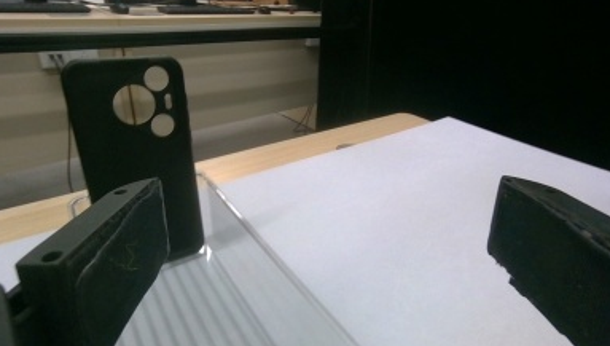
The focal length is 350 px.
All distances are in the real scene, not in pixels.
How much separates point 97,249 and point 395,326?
0.801ft

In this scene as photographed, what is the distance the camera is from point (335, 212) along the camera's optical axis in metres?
0.379

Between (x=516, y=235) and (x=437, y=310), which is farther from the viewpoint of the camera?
(x=437, y=310)

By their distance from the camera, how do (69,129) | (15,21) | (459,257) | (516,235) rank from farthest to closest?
(69,129)
(15,21)
(459,257)
(516,235)

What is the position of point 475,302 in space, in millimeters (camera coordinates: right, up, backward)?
(139, -105, -286)

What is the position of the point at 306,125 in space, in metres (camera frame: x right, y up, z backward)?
(0.008, 0.324, -2.339)

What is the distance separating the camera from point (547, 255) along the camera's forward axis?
0.076 metres

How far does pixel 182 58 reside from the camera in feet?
4.734

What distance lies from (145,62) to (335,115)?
140.3 cm

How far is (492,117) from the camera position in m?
1.090

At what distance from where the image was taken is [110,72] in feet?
0.741

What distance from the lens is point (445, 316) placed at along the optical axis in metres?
0.271

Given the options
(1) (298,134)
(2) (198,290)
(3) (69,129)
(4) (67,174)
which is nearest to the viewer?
(2) (198,290)

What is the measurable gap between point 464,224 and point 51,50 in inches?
39.07

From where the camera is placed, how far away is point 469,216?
1.295ft

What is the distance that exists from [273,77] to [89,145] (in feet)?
5.366

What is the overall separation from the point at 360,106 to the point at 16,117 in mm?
1337

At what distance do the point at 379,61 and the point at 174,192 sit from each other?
4.393 feet

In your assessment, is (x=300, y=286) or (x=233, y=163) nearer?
(x=300, y=286)

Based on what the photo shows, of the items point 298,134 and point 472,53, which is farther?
point 298,134

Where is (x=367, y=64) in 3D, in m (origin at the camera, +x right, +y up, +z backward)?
(0.269, 0.473, -1.509)

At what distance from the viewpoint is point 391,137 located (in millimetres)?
572

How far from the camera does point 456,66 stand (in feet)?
3.796
